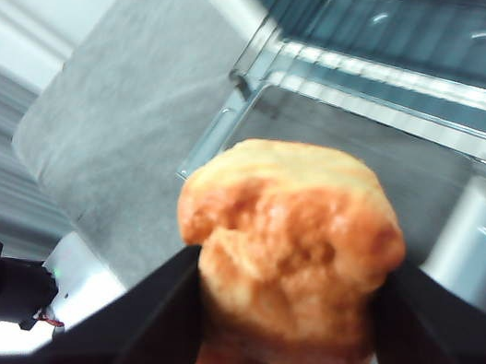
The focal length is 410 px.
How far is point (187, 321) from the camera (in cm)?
9.2
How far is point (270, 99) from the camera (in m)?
0.465
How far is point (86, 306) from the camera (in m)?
0.451
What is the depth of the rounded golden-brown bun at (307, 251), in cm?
8.8
